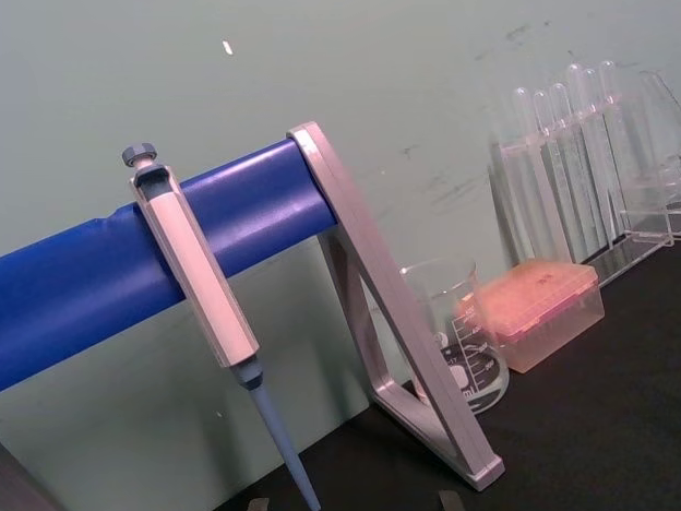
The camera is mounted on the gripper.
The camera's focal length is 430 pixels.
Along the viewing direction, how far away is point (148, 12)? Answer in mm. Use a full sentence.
The camera sees point (148, 12) at a depth of 392 mm.
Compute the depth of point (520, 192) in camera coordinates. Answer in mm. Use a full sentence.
The estimated depth of point (520, 192) from the camera is 550 mm.
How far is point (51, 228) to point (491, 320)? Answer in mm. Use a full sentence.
The 3D distance between point (51, 228) and point (491, 320) comes to 430 mm.
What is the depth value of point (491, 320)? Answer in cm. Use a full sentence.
The depth of point (491, 320) is 45.1 cm.
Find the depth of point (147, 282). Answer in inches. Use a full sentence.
The depth of point (147, 282) is 9.7 in.
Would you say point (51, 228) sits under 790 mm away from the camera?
yes
